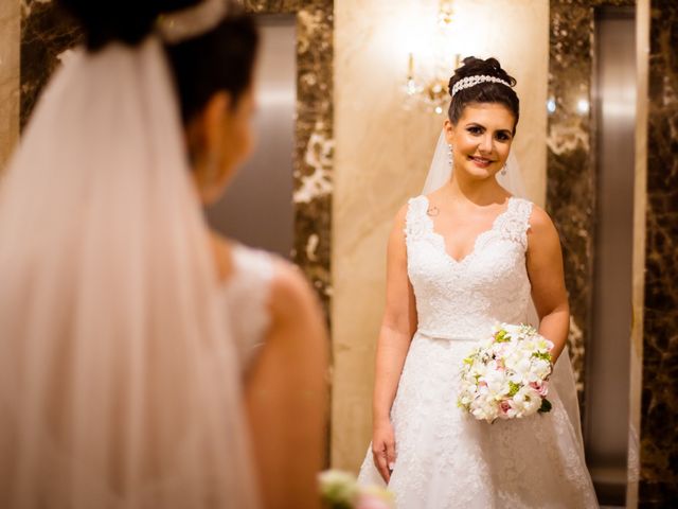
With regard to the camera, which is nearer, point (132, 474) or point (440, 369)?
point (132, 474)

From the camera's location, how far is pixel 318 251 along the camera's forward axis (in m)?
5.04

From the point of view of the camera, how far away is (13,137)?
5238 millimetres

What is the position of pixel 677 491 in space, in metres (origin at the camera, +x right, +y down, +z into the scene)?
(1.27, 0.89, 3.23)

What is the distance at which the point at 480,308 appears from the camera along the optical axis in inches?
140

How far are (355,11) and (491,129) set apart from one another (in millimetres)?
1728

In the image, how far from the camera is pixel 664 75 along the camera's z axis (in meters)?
3.21

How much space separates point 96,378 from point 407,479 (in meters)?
2.11

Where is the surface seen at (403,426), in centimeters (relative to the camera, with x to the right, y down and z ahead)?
(27, 71, 356)

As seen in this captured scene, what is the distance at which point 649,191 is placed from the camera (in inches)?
127

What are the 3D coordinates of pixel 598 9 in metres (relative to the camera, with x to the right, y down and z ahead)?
(1.48, -1.40, 4.90)

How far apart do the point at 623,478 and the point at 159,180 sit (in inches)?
173

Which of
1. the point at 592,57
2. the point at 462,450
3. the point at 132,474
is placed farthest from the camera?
the point at 592,57

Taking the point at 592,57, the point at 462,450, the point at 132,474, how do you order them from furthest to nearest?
the point at 592,57 → the point at 462,450 → the point at 132,474

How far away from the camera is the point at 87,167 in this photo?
161cm

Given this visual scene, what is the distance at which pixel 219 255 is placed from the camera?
63.9 inches

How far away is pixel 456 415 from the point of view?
3.45 meters

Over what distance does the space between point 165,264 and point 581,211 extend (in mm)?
3661

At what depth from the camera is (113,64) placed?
1636 millimetres

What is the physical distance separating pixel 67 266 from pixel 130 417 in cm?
29

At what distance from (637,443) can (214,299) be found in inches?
90.0

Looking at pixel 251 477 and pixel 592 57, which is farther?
pixel 592 57

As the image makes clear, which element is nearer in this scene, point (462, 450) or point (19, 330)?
point (19, 330)
